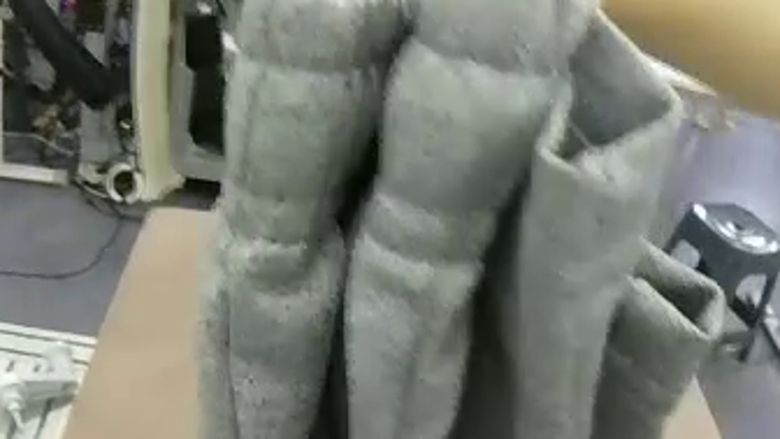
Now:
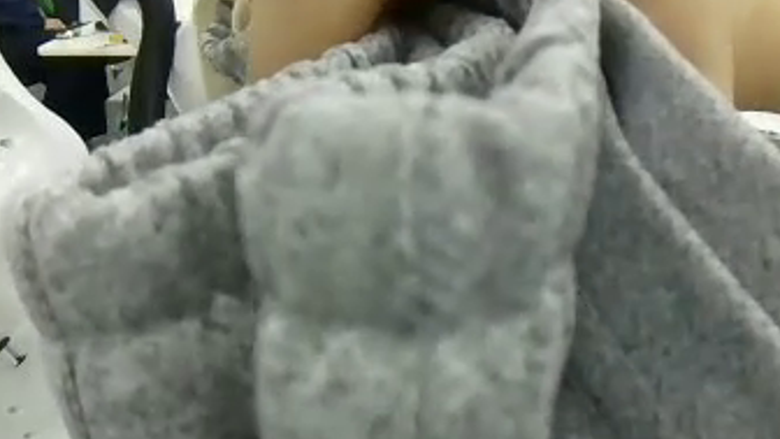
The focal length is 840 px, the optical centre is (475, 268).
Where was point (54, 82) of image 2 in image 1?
out of view
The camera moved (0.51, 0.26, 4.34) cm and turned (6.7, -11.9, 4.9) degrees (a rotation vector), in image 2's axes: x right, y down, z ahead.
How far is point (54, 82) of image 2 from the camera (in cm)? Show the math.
Match in image 1: out of view, so can't triangulate
Estimated depth ≈ 256.6 cm
